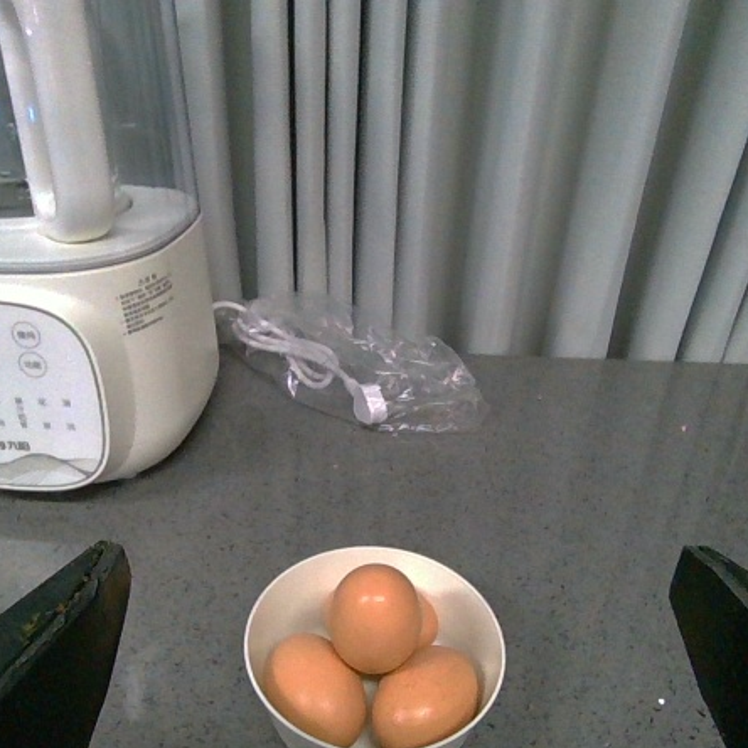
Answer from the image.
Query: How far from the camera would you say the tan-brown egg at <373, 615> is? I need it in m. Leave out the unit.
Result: 0.282
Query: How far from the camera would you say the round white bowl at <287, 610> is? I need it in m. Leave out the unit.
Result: 0.337
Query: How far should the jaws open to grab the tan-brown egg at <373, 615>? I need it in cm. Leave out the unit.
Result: 4.1
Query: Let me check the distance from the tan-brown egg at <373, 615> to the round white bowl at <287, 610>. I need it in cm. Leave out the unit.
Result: 7.0
